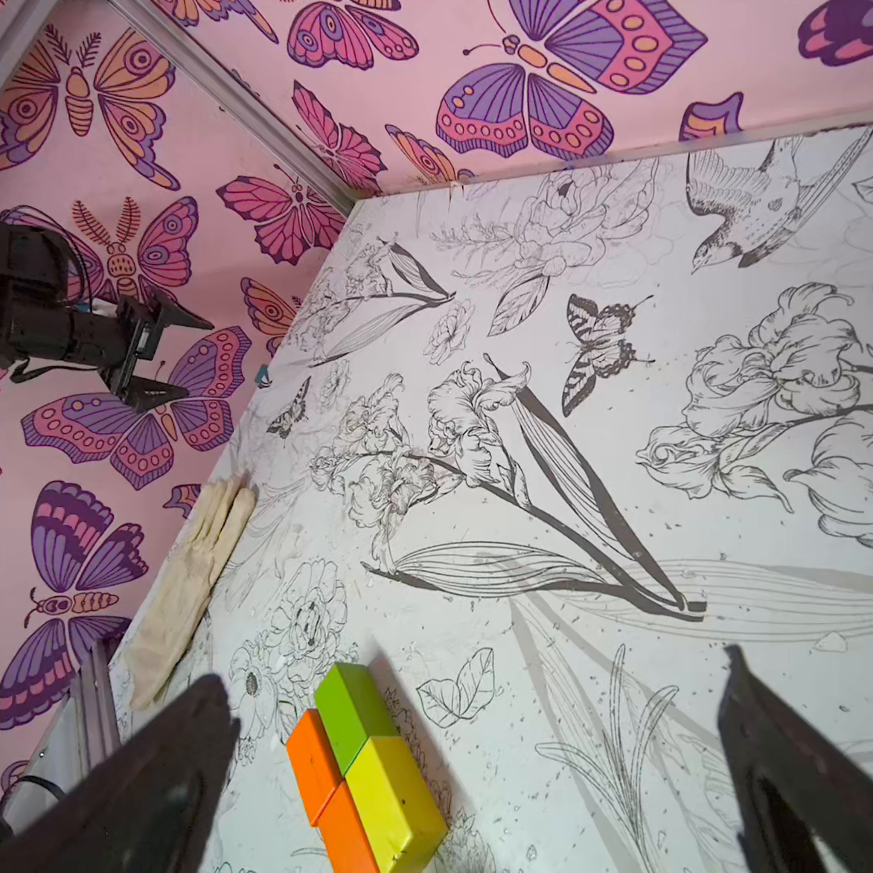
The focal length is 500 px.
What is the depth gap between the gripper fingertips and the green block at (346, 697), along the approach direction only? Reply in plain English. Answer: The forward offset of the green block at (346, 697) from the gripper's fingertips along the gripper's axis is 16.1 cm.
Looking at the gripper, is the green block at (346, 697) off to its left or its right? Reply in plain English. Answer: For alignment with the green block at (346, 697), the direction of travel is left.
Estimate the left/right move needed to align the gripper with the yellow brick. Reply in plain English. Answer: For the fingers to line up with the yellow brick, the hand should shift 3.8 cm to the left.
how far forward along the approach axis is the yellow brick relative to the finger tips
Reply in plain English. Answer: To be level with the yellow brick, the gripper must still advance 9.2 cm.
In the gripper frame, where vertically is the yellow brick compared with the gripper's line of pointing? Reply in plain English. Answer: In the gripper's frame, the yellow brick sits relative to its pointing line, up or down, at 21.9 cm down.
